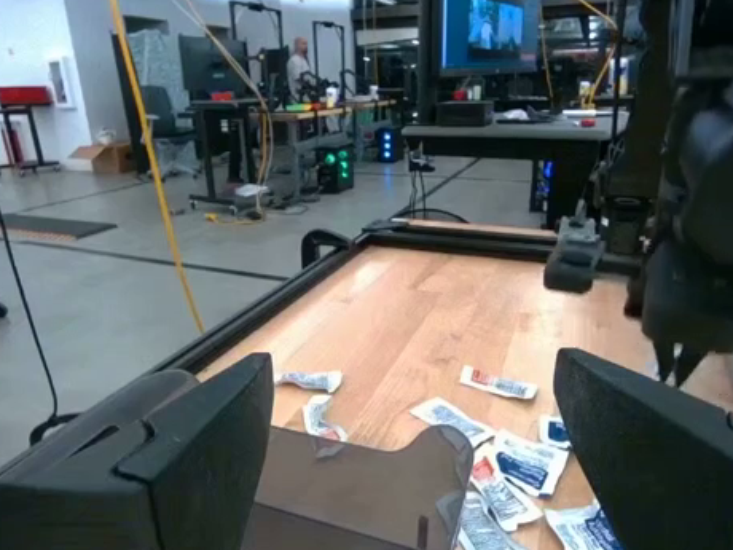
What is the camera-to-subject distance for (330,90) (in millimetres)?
4662

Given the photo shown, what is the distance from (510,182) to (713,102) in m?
4.270

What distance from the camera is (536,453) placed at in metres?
0.348

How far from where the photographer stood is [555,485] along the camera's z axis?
1.055 feet

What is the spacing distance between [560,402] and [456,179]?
455.5 cm

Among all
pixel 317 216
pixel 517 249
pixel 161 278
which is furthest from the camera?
pixel 317 216

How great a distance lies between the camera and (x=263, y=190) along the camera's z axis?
4.451 m

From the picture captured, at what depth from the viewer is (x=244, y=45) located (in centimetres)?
456.3

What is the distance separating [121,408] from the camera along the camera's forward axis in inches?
10.84

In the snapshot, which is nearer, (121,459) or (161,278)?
(121,459)

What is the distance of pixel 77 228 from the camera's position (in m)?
4.093

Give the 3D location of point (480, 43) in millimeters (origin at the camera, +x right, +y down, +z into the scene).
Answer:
(271, -551, 1230)

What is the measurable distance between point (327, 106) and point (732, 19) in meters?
4.461

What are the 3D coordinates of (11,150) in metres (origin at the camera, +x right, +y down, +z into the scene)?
(-3.763, -1.320, 5.407)

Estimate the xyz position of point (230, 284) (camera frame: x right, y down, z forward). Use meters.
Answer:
(-0.787, 0.055, 2.975)

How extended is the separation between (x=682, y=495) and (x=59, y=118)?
6472 mm

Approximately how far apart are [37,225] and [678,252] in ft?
15.869

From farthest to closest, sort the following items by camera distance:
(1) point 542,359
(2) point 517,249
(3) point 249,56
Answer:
(3) point 249,56 > (2) point 517,249 > (1) point 542,359

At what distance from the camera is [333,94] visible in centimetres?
467.6

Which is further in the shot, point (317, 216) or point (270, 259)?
point (317, 216)

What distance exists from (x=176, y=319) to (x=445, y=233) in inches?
80.58

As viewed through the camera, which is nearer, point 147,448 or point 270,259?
point 147,448

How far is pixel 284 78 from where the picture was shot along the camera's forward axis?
14.571 feet
